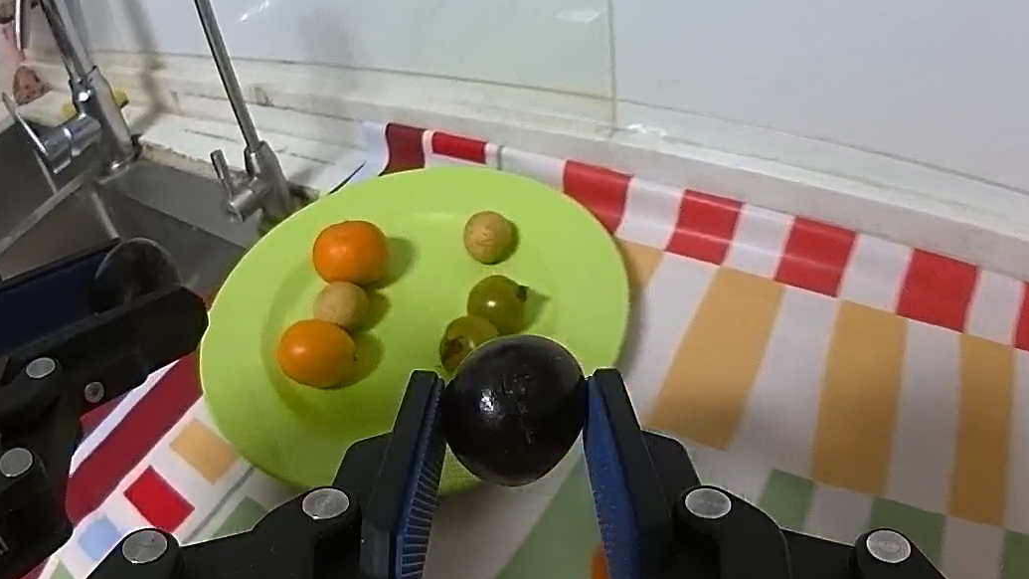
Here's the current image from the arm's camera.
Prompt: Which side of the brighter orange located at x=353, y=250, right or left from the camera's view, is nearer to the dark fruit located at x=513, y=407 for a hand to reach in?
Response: right

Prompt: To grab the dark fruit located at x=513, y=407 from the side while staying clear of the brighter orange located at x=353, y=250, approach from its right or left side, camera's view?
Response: right

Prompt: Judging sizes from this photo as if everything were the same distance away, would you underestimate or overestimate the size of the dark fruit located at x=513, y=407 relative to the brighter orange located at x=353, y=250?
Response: overestimate

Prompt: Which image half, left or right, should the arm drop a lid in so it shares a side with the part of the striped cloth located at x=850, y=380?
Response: right

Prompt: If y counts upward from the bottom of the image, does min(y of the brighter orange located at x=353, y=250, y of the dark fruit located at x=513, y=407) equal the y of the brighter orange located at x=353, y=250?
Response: no

